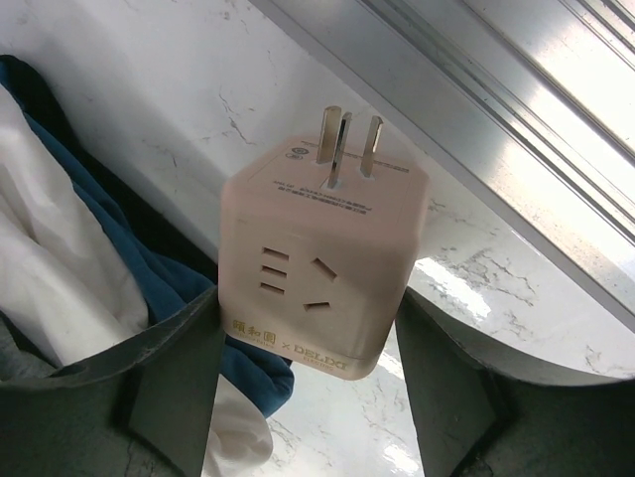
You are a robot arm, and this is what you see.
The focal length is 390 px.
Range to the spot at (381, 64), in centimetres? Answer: 13.7
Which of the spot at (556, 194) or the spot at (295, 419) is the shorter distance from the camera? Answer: spot at (556, 194)
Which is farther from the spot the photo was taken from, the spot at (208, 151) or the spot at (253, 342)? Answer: spot at (208, 151)
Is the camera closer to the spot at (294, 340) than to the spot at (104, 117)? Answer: yes
